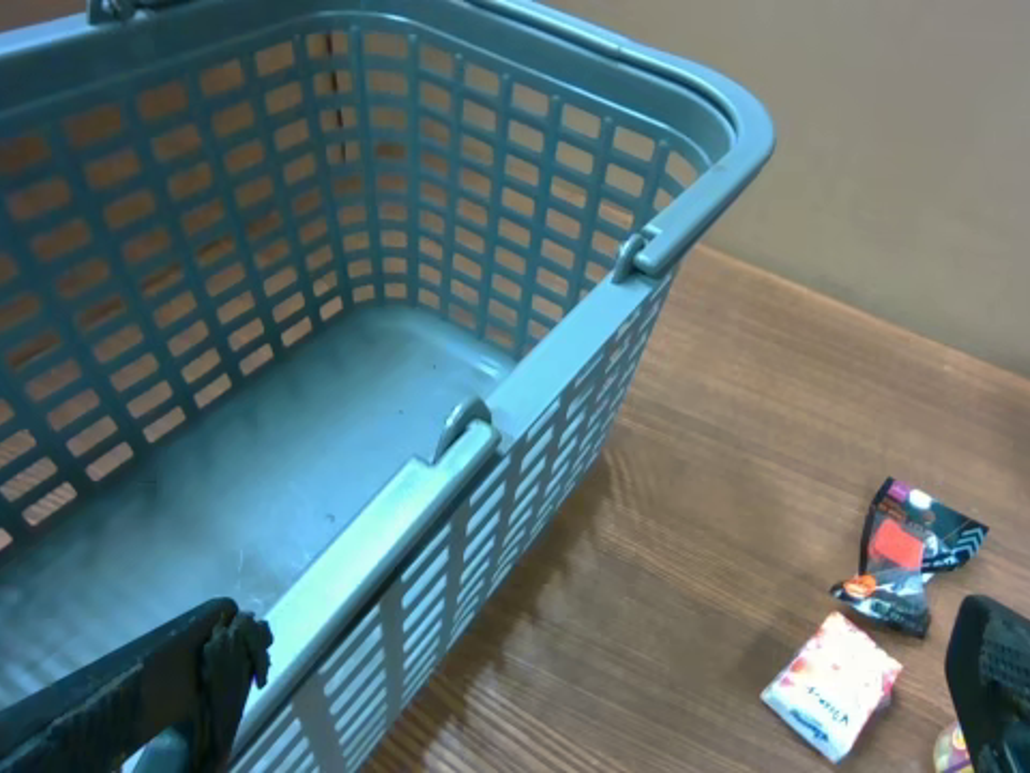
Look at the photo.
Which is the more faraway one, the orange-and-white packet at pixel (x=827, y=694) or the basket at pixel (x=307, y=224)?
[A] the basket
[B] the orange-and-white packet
A
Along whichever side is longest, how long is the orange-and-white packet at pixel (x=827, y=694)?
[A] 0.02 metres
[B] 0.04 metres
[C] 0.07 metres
C
